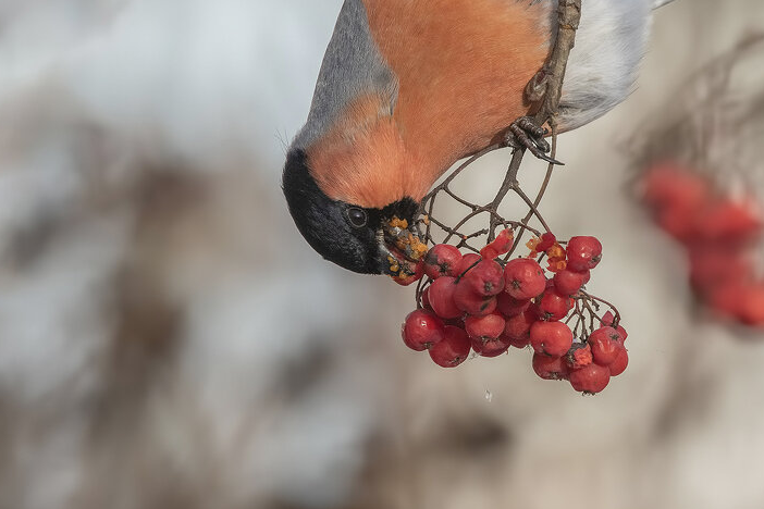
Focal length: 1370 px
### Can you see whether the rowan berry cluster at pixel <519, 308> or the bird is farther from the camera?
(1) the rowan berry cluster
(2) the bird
(2)

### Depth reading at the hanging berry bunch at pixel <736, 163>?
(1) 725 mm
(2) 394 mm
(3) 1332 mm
(2)

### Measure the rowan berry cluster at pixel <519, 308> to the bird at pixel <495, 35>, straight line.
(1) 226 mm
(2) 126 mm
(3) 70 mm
(3)

